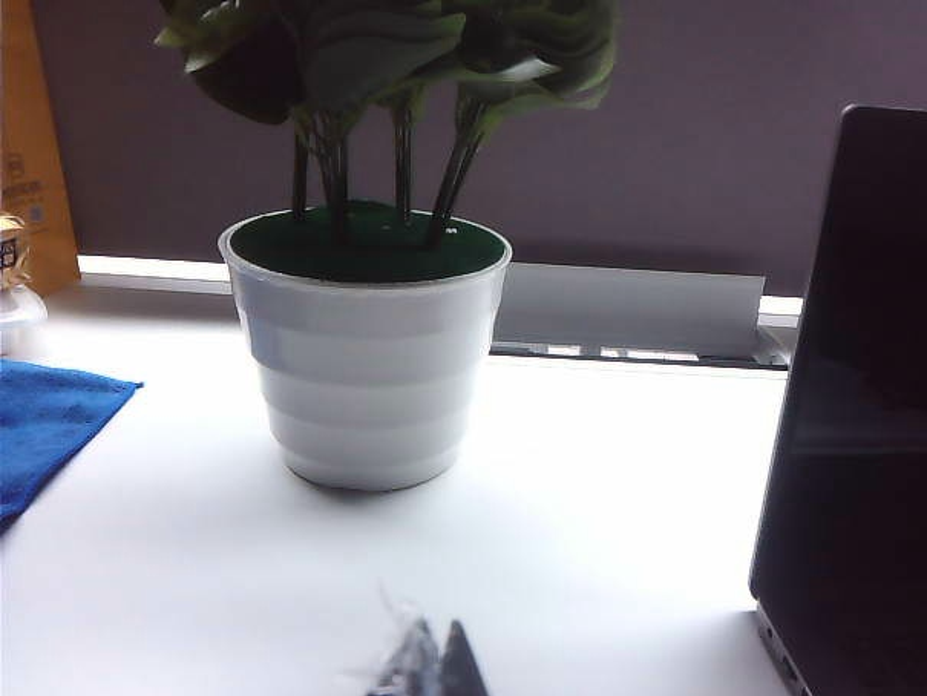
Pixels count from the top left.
Prompt: right or left: where does the white pot near (370, 367) have to go to get to the laptop near (866, 563)?
Response: right

Prompt: How should the blue cloth near (52, 407) be displaced, using the camera's left/right, up/down and forward/back directions, so that it sits where the white pot near (370, 367) is? Report lengths in m. Positive means right and down and forward.
Response: +0.22, -0.03, -0.09

Prompt: vertically in the picture, does the blue cloth near (52, 407) go down or up to reach the laptop near (866, 563)?
Response: down

